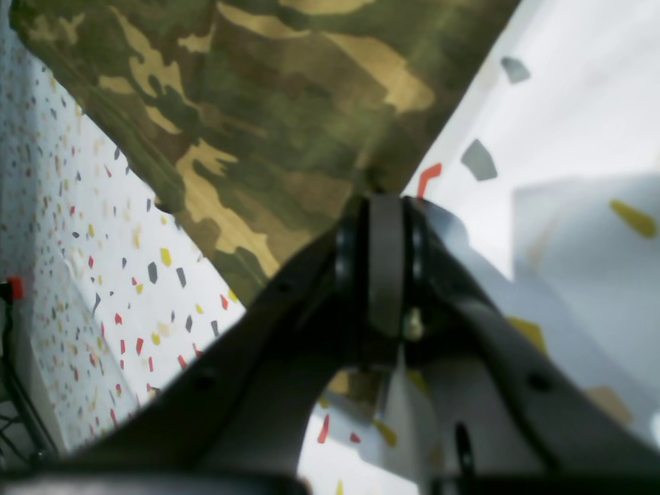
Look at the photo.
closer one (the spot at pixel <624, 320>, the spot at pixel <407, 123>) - The spot at pixel <624, 320>
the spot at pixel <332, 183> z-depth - 14.4 cm
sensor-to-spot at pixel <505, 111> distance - 9.8 cm
